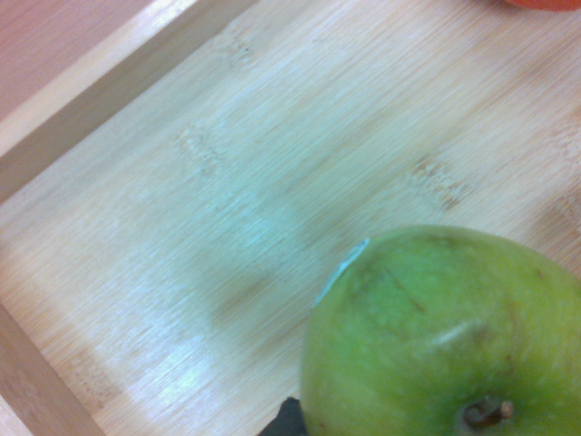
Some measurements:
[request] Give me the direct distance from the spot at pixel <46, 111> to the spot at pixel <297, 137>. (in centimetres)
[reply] The distance is about 7.2 centimeters.
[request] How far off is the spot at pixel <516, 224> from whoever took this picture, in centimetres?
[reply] I'd estimate 17.4 centimeters.
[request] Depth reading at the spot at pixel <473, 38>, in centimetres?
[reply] The depth is 17.7 centimeters.
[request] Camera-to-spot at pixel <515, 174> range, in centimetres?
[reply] It's 17.5 centimeters away.
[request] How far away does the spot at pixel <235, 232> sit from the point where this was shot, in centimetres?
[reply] The depth is 17.3 centimeters.
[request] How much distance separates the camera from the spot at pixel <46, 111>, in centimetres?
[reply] I'd estimate 14.6 centimeters.
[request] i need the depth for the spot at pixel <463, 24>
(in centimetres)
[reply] Around 17.7 centimeters.
